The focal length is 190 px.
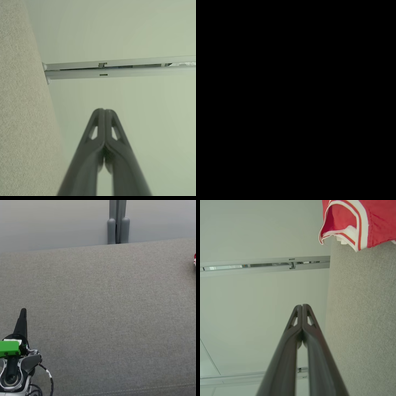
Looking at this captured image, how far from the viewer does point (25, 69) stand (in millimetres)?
334

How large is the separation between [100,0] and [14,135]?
1.845ft

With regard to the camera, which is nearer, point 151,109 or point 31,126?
point 31,126

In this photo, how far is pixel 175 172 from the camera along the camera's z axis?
1066mm

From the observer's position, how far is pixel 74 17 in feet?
2.30

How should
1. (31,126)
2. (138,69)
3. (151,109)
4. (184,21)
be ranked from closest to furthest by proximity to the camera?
(31,126) → (184,21) → (138,69) → (151,109)

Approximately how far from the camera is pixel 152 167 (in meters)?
1.07

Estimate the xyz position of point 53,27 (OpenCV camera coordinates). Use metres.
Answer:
(-0.167, -0.264, 0.726)

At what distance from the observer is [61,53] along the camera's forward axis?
778 mm

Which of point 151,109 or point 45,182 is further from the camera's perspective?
point 151,109

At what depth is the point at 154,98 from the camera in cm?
84.9

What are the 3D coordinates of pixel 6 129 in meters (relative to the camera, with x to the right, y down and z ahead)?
(-0.128, 0.045, 0.266)

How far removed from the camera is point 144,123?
918mm

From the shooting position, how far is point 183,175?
1075 millimetres

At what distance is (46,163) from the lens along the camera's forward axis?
1.352 feet

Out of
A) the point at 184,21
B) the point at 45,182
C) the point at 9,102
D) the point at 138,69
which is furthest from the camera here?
the point at 138,69

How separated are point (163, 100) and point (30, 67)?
64.5cm

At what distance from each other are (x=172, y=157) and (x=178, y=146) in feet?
0.25

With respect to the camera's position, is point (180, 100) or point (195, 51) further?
point (180, 100)

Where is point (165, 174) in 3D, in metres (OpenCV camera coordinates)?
(0.384, 0.438, 1.081)

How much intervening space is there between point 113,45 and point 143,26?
0.13m

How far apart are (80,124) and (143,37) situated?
1.670ft

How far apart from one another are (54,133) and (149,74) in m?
0.48
